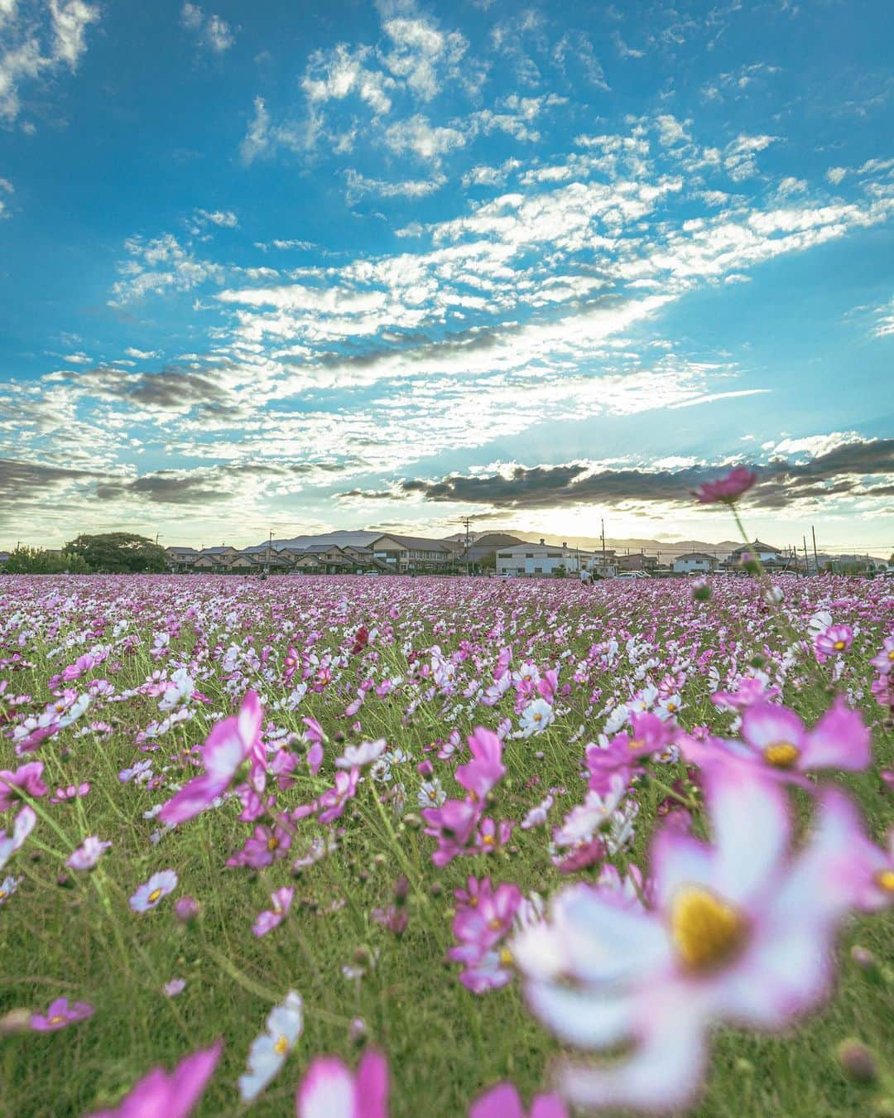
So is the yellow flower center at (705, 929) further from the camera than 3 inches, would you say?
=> Yes.
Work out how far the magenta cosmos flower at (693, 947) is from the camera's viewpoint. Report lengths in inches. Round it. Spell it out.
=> Six inches.
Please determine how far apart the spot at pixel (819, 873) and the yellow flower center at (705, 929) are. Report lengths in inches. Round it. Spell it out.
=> One inch.
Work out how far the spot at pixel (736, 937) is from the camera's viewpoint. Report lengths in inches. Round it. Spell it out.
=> Six inches.
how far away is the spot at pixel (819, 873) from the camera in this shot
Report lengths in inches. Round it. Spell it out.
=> Six inches.
